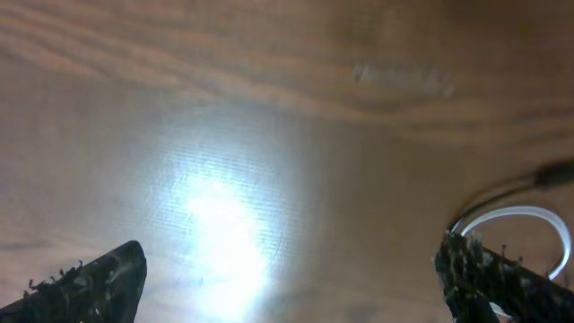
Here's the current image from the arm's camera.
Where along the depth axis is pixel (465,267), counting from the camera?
0.081 m
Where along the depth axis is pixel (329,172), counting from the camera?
0.263 m
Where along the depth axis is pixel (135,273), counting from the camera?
0.088 m
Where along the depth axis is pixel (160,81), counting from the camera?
0.246 m
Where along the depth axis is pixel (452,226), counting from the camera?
0.273 m
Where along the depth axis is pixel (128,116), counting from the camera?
0.257 m
